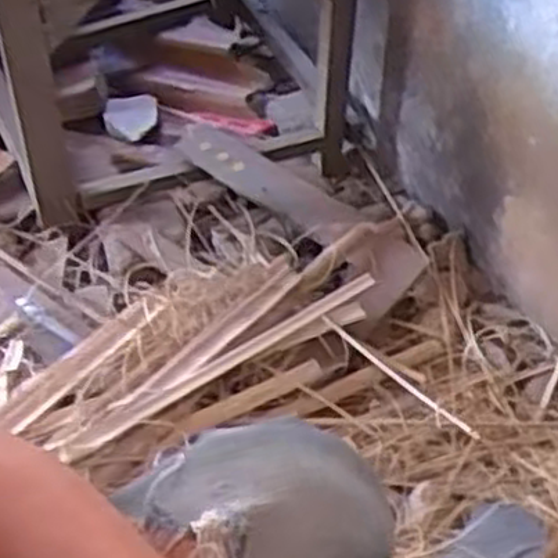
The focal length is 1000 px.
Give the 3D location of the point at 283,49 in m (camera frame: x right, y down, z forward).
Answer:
(0.008, -0.372, 1.615)

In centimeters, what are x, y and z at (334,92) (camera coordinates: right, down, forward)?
(7.7, -25.8, 136.8)

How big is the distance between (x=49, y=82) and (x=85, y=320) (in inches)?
16.67

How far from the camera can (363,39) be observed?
52.78 inches

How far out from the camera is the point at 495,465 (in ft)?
3.487

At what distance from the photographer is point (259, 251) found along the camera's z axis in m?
1.255

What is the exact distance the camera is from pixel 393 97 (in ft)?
4.462

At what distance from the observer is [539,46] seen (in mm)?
1008

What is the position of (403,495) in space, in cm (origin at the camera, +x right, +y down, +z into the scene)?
(13.2, 22.7, 104.3)

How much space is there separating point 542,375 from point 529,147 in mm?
265

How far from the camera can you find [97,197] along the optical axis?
1.369m

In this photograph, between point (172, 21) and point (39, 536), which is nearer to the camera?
point (39, 536)

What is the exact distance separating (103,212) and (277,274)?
301 mm

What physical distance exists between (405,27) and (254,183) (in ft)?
0.983

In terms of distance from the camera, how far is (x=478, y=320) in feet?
3.968

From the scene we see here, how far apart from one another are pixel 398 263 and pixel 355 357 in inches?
6.00

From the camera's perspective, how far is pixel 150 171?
1410mm

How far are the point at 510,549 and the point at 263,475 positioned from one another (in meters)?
0.567

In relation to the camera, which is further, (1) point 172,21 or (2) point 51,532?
(1) point 172,21

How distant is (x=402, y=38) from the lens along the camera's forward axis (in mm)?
1287
